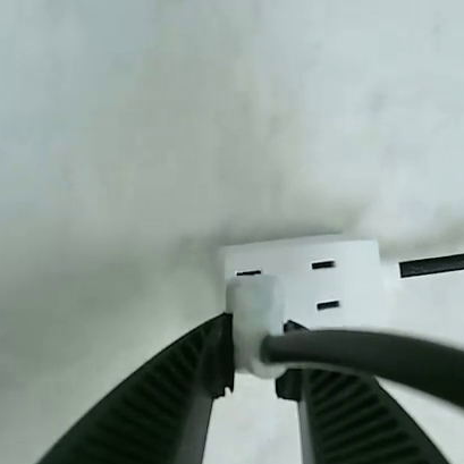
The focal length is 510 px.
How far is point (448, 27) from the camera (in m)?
0.175
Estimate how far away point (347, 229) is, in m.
0.168
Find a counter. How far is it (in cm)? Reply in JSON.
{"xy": [77, 148], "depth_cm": 15.8}
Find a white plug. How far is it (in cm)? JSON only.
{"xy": [251, 319], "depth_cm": 12.0}
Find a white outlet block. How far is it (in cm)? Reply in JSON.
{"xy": [349, 285], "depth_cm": 14.7}
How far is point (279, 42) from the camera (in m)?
0.168
